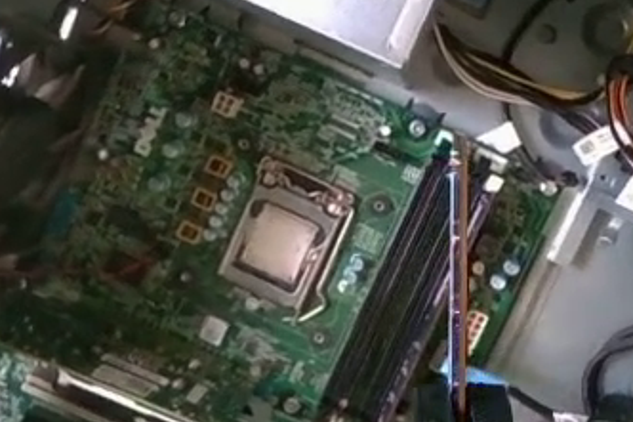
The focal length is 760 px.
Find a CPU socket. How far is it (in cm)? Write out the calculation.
Position in the image: (286, 239)
Edge pixels: (267, 298), (314, 177)
Size in pixels = sqrt((314 - 267)^2 + (298 - 177)^2) = 130 px
Physical size: about 6.6 cm
Distance = focal length * physical size / size in pixels = 760 * 6.6 / 130 = 38.6 cm
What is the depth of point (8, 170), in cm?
28.4
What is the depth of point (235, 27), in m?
0.383
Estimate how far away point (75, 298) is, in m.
0.386
